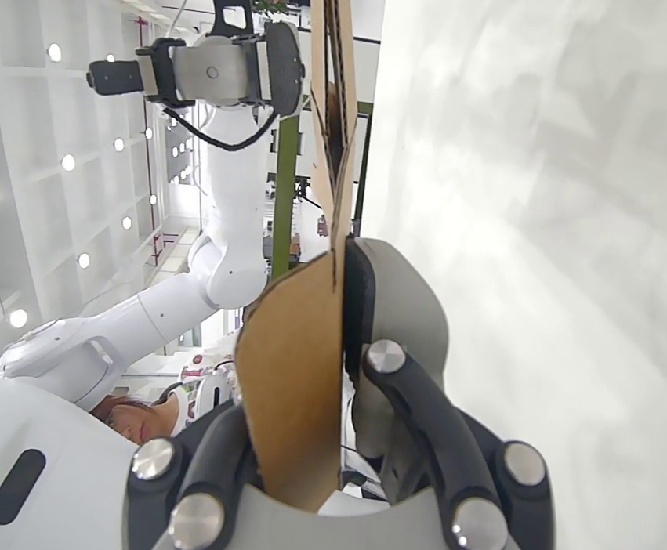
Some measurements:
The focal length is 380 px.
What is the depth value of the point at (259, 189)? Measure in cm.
50.1 cm.
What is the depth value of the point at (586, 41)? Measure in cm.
19.7 cm.
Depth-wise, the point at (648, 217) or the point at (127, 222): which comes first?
The point at (648, 217).
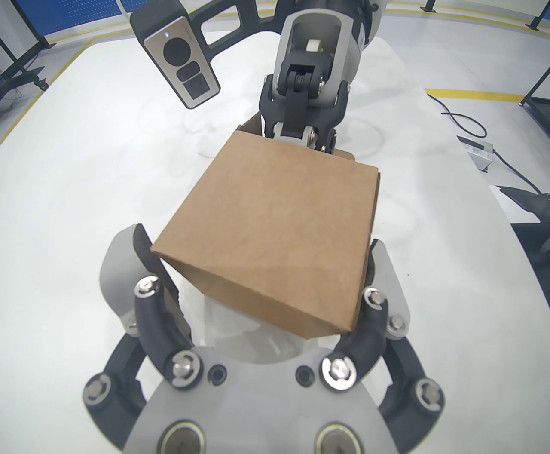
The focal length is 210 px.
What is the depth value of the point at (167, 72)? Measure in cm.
13.4 cm.
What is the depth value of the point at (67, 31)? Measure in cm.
206.8 cm.
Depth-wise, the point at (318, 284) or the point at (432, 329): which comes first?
The point at (318, 284).
